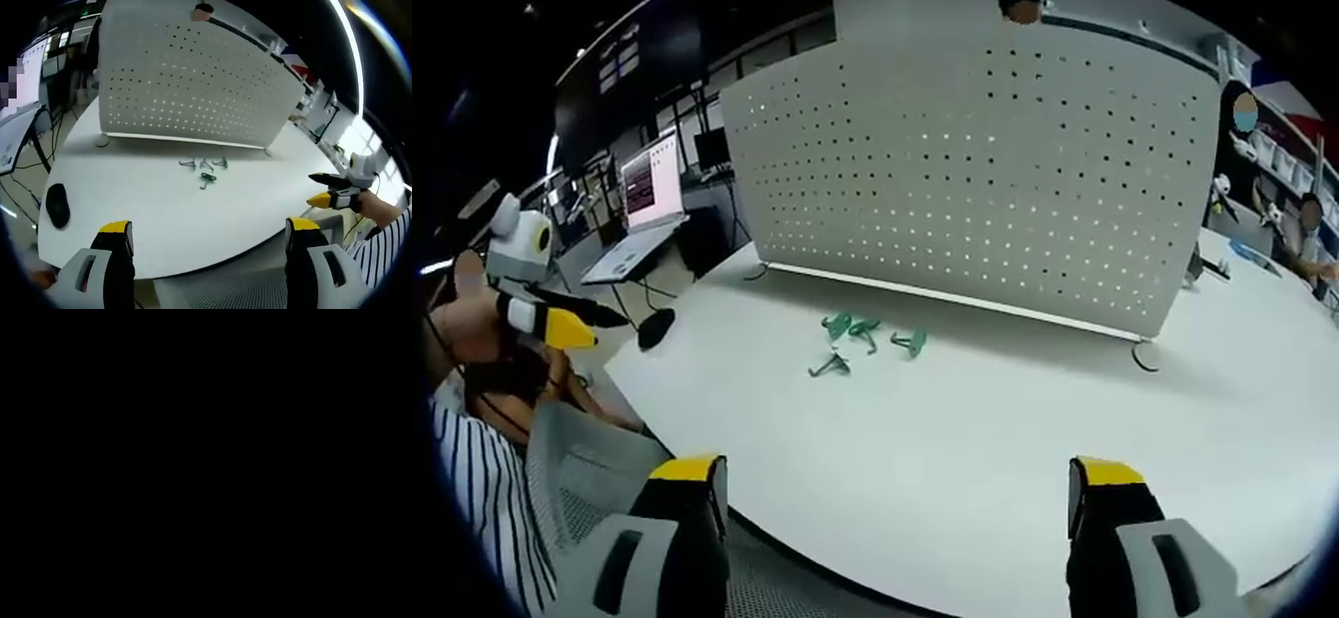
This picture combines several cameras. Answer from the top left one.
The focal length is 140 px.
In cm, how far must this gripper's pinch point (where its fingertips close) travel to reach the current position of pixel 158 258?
16.9

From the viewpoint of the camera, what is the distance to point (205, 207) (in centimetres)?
30.7

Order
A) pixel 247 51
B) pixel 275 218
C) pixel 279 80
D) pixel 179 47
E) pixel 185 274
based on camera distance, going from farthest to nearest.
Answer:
pixel 279 80
pixel 275 218
pixel 247 51
pixel 179 47
pixel 185 274

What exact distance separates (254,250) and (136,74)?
51.8cm

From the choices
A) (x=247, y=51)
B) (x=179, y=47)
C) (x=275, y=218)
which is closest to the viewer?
(x=179, y=47)

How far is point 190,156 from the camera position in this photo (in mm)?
416

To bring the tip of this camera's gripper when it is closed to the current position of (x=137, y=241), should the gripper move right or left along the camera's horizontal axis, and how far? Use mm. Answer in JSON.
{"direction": "left", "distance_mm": 126}

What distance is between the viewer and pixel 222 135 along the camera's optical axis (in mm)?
497

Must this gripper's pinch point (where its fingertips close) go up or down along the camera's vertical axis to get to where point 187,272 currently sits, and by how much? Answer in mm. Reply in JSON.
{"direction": "down", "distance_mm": 164}

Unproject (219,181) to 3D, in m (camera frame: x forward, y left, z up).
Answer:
(0.384, -0.034, -0.067)

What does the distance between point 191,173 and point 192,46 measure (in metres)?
0.333

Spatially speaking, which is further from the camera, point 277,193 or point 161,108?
point 277,193

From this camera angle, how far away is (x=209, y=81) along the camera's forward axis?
1.100ft

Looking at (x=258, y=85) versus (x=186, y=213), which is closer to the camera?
(x=186, y=213)

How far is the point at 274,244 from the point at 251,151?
1.278 ft

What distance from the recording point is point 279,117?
51.9cm

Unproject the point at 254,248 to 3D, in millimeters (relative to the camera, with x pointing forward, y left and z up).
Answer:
(267, -113, -223)

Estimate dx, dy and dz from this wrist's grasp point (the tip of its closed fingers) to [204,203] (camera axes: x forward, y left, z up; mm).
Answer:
(189, 7, -57)

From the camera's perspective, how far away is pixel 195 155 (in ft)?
1.409

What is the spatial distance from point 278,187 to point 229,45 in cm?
49.6

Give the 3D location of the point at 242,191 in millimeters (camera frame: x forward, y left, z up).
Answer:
(386, -104, -98)

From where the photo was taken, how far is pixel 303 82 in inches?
101.03

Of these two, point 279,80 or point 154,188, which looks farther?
point 279,80

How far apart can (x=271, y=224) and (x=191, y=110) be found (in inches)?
16.04

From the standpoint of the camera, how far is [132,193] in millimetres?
260

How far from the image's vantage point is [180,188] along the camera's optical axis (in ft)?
1.049

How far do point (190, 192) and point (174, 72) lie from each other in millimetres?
301
